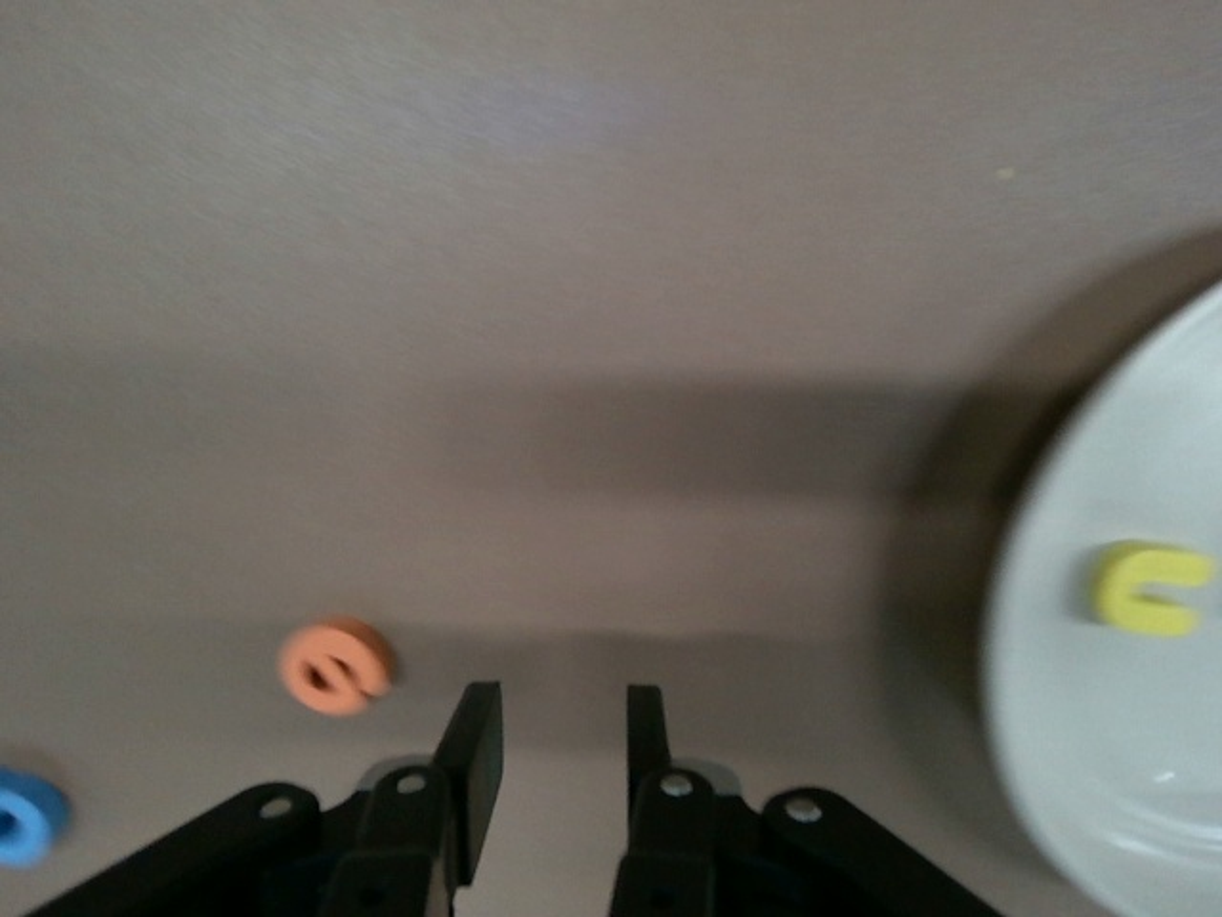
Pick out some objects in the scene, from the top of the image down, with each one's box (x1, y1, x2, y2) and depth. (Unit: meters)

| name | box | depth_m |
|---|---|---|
| white plate | [985, 287, 1222, 917] | 0.205 |
| yellow foam letter | [1092, 541, 1214, 636] | 0.186 |

